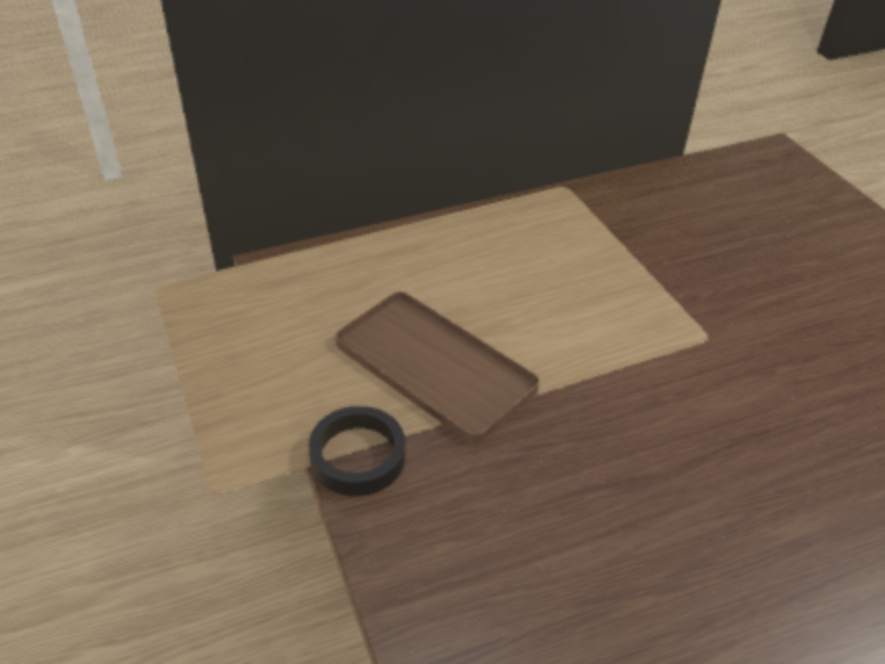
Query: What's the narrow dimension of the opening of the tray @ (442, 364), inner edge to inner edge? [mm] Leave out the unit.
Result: 112
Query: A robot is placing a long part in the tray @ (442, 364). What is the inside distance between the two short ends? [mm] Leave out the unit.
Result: 220
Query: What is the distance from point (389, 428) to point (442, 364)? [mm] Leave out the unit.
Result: 127
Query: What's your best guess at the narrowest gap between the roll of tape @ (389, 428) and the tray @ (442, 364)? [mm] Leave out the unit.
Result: 44
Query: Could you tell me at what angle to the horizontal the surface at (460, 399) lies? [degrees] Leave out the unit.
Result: 0
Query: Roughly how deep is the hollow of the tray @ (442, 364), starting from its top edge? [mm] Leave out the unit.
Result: 12
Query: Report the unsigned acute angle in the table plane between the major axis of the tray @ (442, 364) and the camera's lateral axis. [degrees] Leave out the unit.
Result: 42
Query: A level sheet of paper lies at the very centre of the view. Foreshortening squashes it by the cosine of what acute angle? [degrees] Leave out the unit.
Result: 46
